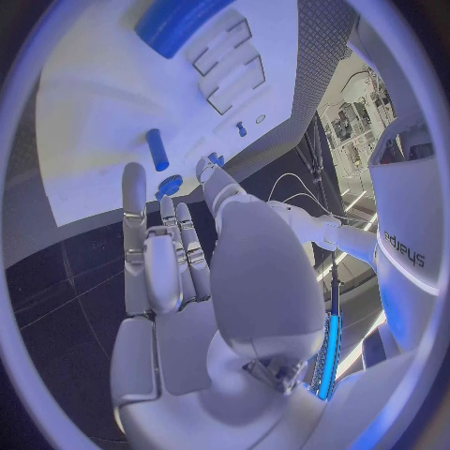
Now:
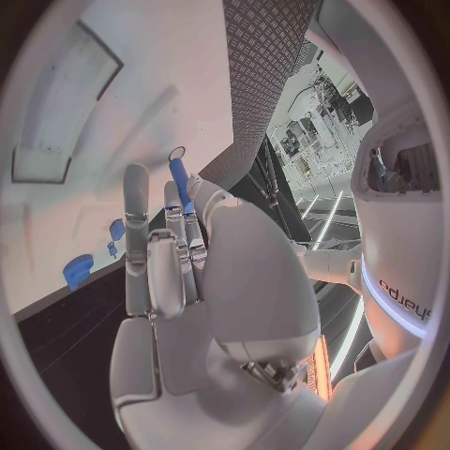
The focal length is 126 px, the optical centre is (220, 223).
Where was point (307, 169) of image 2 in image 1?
[357, 159]
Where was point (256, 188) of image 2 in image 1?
[302, 162]
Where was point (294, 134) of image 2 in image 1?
[347, 117]
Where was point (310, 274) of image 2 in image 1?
[340, 246]
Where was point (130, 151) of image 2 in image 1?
[241, 111]
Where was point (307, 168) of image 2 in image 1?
[357, 157]
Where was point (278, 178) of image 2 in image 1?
[324, 156]
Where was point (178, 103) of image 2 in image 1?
[268, 92]
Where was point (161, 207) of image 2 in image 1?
[234, 154]
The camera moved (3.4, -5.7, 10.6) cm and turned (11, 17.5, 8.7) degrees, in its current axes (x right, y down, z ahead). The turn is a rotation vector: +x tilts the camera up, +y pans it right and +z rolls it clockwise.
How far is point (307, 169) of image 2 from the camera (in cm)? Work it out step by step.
In image 1: (357, 159)
Lens distortion: too large to triangulate
Depth ≈ 287.6 cm
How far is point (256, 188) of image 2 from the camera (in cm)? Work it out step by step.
In image 1: (302, 162)
Lens distortion: too large to triangulate
Depth ≈ 65.2 cm
